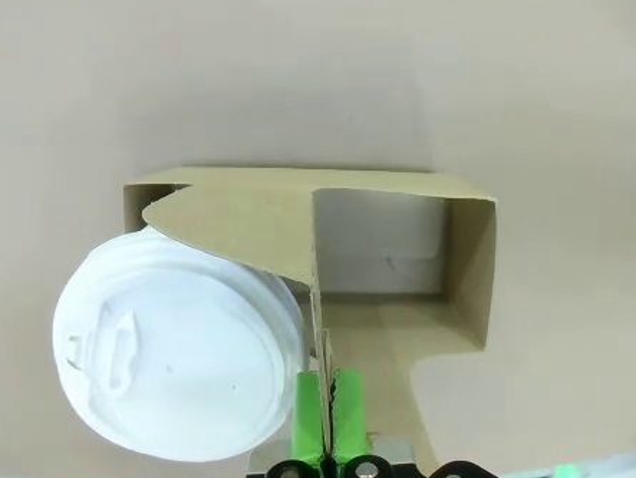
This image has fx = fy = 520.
**Find out if the spot at x=303, y=162 is farther than 20 cm from the camera**
Yep.

**Find which of the spot at x=125, y=451 and the spot at x=264, y=19 lies farther from the camera.**
The spot at x=125, y=451.

**Give me the depth of the spot at x=388, y=261.**
35.9 cm.

